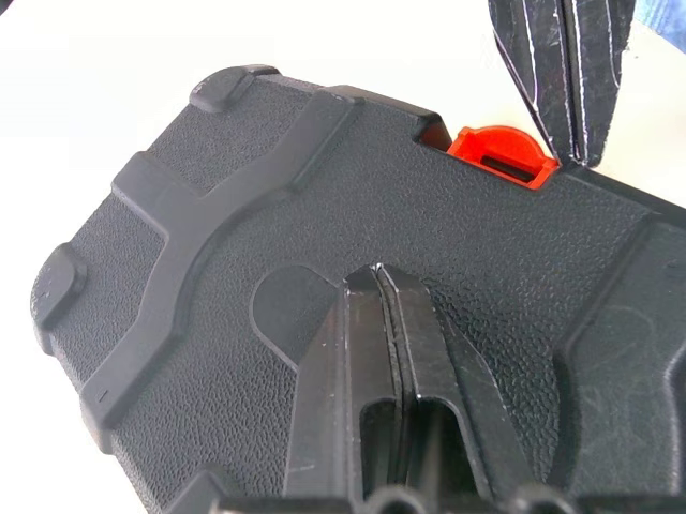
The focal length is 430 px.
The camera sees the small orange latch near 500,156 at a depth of five inches.
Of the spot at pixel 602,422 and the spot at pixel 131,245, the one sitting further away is the spot at pixel 131,245.
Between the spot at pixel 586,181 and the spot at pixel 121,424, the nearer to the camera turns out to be the spot at pixel 586,181.
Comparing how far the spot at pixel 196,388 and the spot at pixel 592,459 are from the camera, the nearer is the spot at pixel 592,459.
